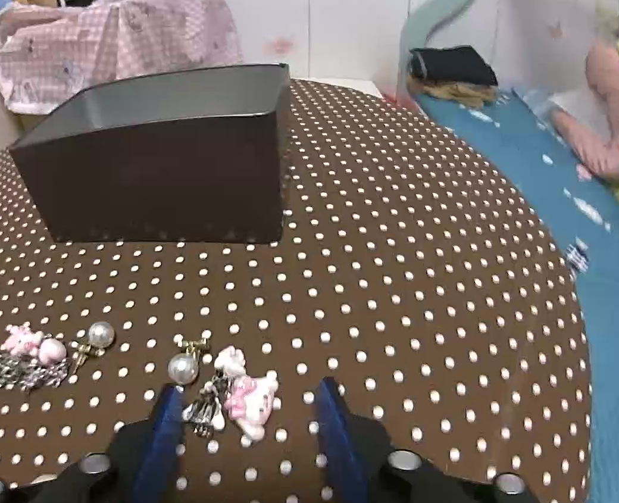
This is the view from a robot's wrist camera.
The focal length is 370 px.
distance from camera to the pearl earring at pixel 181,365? 121 millimeters
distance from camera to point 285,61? 1420 millimeters
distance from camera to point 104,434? 106 millimeters
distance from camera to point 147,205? 169 millimeters
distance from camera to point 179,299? 155 millimeters
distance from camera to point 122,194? 165 millimeters
